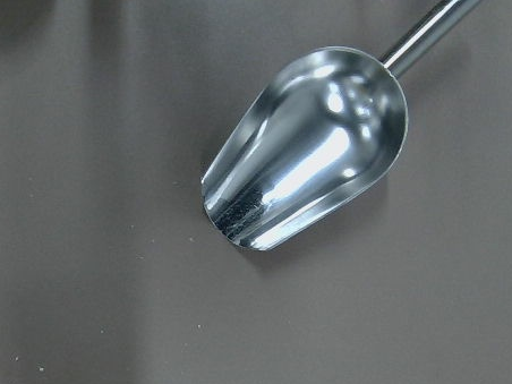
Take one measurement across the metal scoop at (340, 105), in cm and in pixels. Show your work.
Real size ≈ 9.3 cm
Edges: (295, 61), (395, 160)
Size in the image = sqrt((395 - 295)^2 + (160 - 61)^2) = 141 px
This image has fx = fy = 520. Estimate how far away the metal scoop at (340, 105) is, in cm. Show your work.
Depth = focal length * real size / size in the image = 520 * 9.3 / 141 = 34.3 cm
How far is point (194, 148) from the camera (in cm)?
38.5
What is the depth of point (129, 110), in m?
0.387
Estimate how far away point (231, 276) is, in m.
0.381
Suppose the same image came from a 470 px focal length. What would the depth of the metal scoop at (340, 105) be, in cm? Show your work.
Depth = focal length * real size / size in the image = 470 * 9.3 / 141 = 31.0 cm
